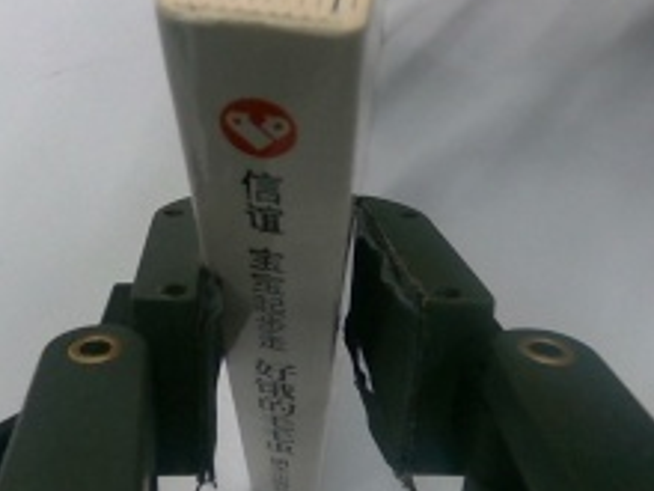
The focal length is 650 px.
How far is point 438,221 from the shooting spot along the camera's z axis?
20.2 centimetres

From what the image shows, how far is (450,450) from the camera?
0.086 metres

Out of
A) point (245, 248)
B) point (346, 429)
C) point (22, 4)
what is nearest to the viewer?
point (245, 248)

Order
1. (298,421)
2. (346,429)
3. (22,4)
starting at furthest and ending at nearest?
(22,4)
(346,429)
(298,421)

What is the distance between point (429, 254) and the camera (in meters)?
0.091

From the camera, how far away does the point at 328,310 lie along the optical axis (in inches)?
3.23

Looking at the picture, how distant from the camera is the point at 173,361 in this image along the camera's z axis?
7.8 centimetres

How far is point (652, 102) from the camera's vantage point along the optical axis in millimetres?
238

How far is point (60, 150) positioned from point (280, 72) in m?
0.179

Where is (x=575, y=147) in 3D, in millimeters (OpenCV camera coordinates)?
(80, -32, 223)

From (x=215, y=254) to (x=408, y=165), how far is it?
0.147 metres

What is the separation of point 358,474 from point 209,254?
0.323ft

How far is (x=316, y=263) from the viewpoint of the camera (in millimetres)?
75

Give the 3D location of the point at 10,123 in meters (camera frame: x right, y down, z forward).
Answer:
(-0.113, -0.044, 0.218)

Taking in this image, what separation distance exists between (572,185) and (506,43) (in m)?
0.071

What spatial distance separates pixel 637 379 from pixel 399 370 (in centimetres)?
11.5

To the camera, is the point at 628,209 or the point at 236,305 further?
the point at 628,209

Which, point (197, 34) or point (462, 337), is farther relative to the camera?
point (462, 337)

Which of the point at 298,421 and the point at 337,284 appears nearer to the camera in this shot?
the point at 337,284

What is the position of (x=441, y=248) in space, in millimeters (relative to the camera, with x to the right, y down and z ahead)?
(16, 0, 93)

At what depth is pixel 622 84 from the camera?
24.3cm

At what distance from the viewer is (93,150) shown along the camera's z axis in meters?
0.212
